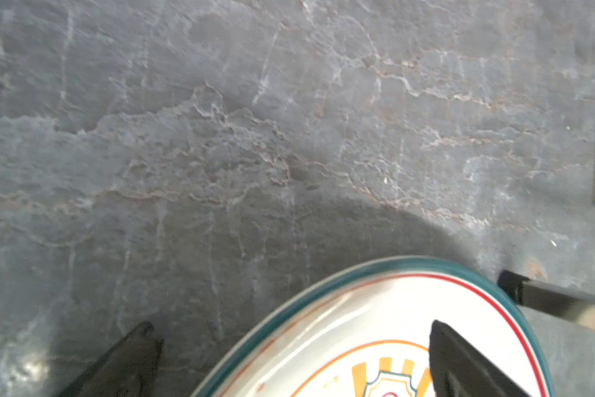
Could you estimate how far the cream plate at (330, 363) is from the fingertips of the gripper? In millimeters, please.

30 mm.

